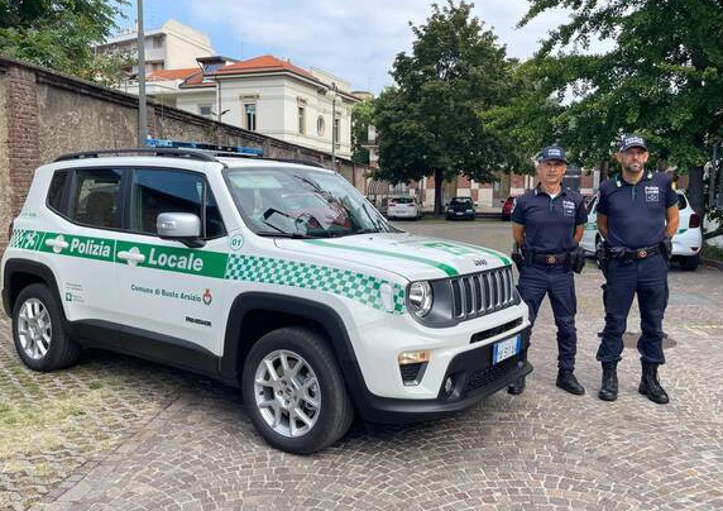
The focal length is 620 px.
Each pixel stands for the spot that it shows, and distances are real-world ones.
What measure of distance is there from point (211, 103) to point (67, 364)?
46518 millimetres

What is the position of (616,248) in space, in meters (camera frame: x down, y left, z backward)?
(-0.05, -1.94, -4.73)

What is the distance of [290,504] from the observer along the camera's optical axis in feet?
10.7

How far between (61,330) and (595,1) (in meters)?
14.1

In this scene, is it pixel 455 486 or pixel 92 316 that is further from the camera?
pixel 92 316

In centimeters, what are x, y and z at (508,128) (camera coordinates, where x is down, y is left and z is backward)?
(-355, -412, -1736)

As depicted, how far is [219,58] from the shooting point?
176 feet

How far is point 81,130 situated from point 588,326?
1061 cm

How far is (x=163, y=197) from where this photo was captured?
178 inches

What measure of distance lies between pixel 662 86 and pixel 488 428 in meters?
12.1

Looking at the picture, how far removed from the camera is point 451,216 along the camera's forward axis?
122 ft

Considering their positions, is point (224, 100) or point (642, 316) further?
point (224, 100)

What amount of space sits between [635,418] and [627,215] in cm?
149

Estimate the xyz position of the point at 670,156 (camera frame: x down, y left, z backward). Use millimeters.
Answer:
(-2178, -6784, -13614)

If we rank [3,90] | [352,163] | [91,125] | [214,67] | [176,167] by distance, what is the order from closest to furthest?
[176,167], [3,90], [91,125], [352,163], [214,67]

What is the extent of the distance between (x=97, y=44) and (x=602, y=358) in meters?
17.5

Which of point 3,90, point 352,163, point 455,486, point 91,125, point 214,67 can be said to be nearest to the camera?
point 455,486

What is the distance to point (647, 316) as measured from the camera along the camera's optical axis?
15.8 ft

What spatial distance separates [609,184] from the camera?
482cm

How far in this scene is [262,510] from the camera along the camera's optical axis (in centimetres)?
320

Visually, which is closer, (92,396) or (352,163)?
(92,396)

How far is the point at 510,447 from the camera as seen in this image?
3955 millimetres

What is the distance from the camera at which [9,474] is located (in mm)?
3583
